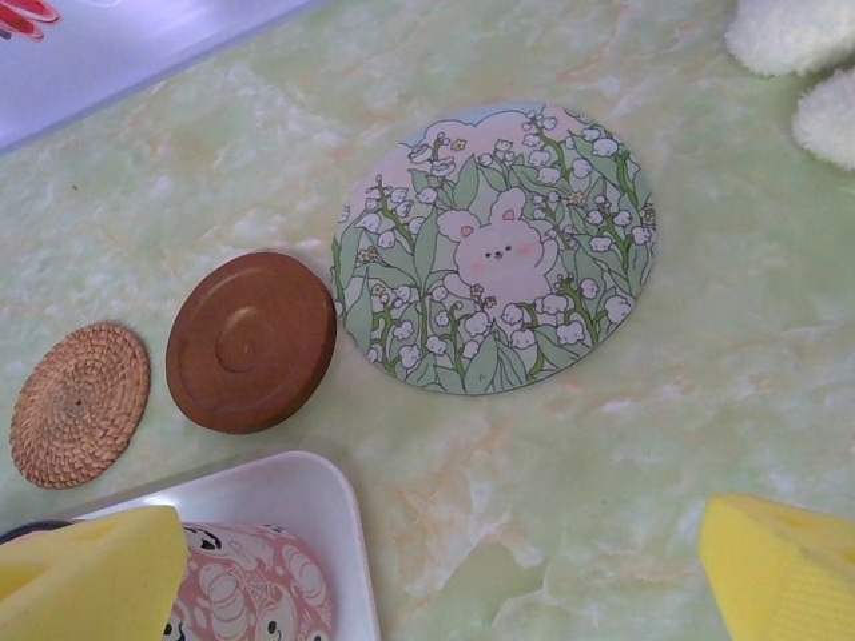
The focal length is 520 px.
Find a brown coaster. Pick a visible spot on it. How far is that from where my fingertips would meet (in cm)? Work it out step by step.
Where the fingertips would meet: at (440, 525), depth ≈ 9.3 cm
Brown coaster: at (251, 342), depth ≈ 30.3 cm
Ahead = object depth - fingertip depth = 30.3 - 9.3 = 21.0 cm
Right of the fingertips ≈ -10.6 cm
Down from the fingertips ≈ -2.4 cm
Total distance = √(ahead² + right² + down²) = √(21.0² + (-10.6)² + (-2.4)²) = 23.6 cm
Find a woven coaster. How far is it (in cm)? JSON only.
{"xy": [80, 403], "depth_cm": 33.0}
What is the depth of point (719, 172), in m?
0.261
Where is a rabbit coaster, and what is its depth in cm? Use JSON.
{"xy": [492, 247], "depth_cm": 28.4}
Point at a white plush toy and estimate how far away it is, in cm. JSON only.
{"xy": [802, 54], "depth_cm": 24.4}
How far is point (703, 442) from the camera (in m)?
0.221
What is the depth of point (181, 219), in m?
0.368
